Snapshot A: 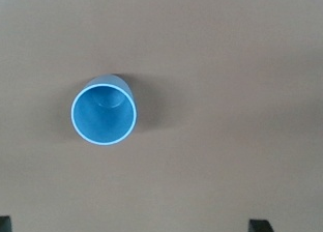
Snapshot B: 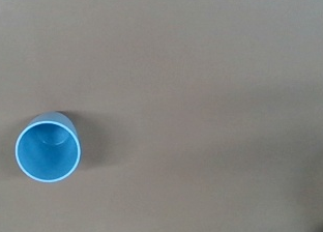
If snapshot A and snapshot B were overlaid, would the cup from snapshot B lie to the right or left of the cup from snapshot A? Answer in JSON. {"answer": "left"}
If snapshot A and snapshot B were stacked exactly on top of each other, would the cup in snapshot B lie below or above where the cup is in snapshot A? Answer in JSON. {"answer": "below"}
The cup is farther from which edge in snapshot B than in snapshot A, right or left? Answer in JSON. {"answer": "right"}
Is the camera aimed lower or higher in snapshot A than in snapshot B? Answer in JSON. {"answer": "lower"}
